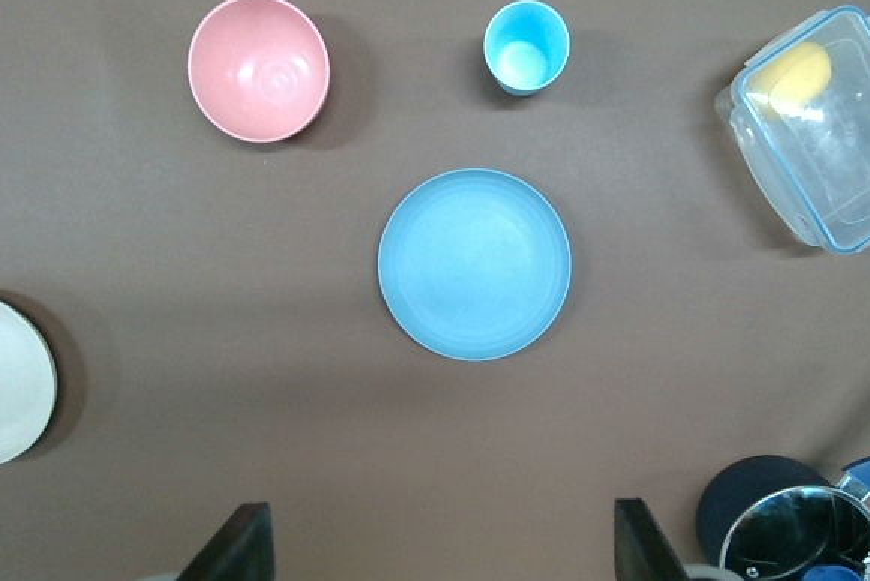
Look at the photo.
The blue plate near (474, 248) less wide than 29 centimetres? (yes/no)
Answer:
yes
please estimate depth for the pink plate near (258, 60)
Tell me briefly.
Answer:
Its depth is about 58.4 centimetres.
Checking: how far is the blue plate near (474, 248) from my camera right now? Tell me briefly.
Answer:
Around 61.9 centimetres.
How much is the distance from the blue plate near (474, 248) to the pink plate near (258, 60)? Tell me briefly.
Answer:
I'd say 29.0 centimetres.
